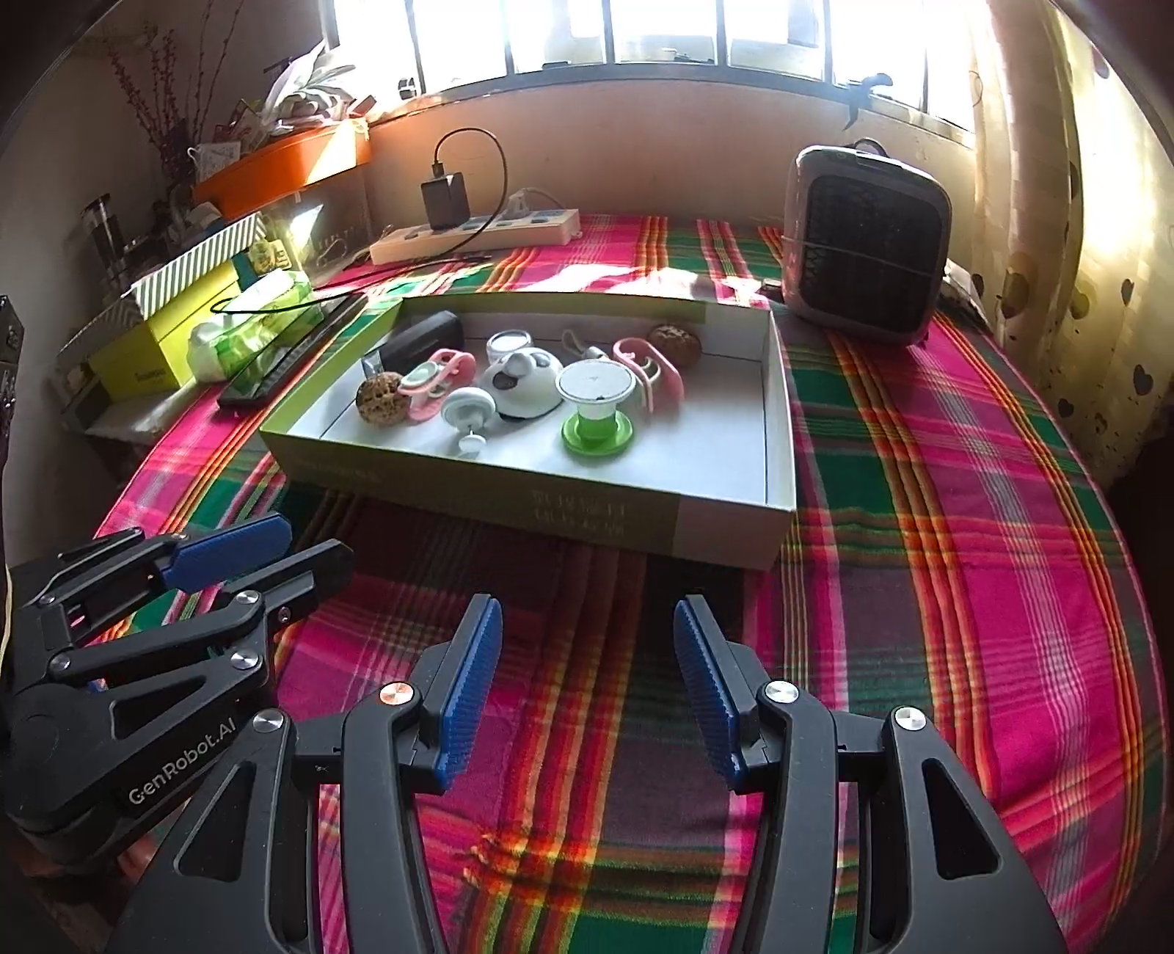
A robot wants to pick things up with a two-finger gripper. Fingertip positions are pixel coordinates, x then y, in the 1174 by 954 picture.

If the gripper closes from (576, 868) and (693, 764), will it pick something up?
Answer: No

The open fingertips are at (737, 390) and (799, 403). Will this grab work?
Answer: Yes

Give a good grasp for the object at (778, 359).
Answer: [[723, 452], [820, 470]]

